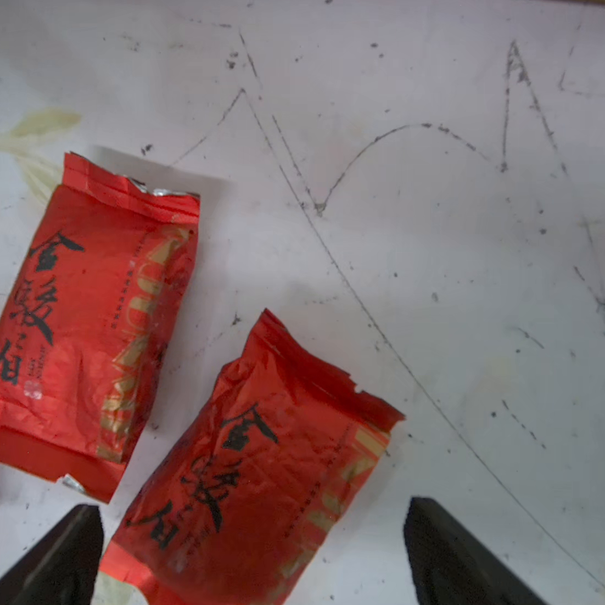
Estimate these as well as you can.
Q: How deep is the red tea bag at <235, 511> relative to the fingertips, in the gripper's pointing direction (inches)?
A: 0.4 in along the approach axis.
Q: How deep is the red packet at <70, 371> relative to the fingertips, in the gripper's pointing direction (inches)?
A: 1.2 in along the approach axis.
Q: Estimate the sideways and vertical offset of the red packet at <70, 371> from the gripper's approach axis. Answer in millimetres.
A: It's 56 mm left and 22 mm up in the gripper's frame.
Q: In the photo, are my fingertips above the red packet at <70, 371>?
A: No.
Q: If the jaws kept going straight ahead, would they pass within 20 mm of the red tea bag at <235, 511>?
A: yes
